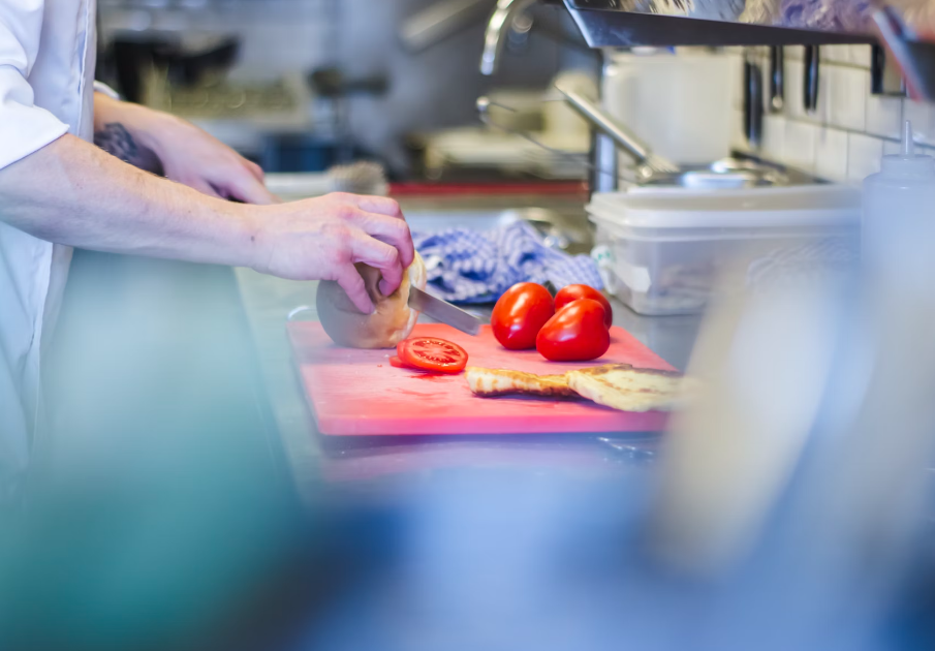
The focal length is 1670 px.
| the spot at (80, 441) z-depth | 1.90 metres. |
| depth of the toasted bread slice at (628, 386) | 1.55 metres. |
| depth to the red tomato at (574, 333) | 1.68 metres. |
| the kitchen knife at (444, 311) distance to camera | 1.77 metres. |
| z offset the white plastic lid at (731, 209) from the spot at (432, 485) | 0.52 metres. |
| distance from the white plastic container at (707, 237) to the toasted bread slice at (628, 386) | 0.41 metres. |
